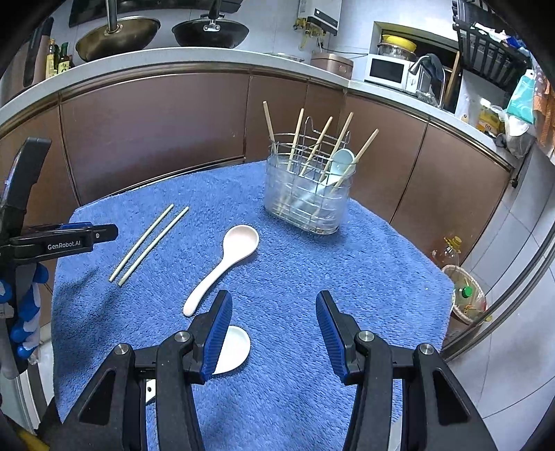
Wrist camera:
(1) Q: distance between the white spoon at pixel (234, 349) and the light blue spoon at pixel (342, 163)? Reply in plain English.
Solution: Straight-line distance, the white spoon at pixel (234, 349) to the light blue spoon at pixel (342, 163): 279 millimeters.
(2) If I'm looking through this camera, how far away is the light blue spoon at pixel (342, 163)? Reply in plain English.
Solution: From the viewpoint of this photo, the light blue spoon at pixel (342, 163) is 289 millimeters away.
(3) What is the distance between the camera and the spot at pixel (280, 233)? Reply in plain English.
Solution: The camera sees the spot at pixel (280, 233) at a depth of 346 millimeters.
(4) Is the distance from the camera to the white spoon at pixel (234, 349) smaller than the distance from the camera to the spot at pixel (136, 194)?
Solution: yes
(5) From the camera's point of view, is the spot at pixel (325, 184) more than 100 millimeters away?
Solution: yes
